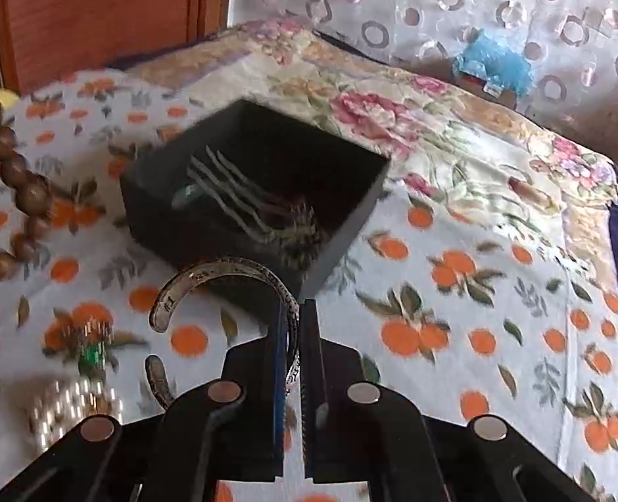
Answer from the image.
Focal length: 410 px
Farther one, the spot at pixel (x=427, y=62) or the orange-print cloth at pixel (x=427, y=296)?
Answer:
The spot at pixel (x=427, y=62).
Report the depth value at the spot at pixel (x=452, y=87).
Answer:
47.4 inches.
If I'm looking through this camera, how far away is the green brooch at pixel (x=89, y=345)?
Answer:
7.9 inches.
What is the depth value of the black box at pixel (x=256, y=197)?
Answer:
11.3 inches.
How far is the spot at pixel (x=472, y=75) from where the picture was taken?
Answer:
62.4 inches.
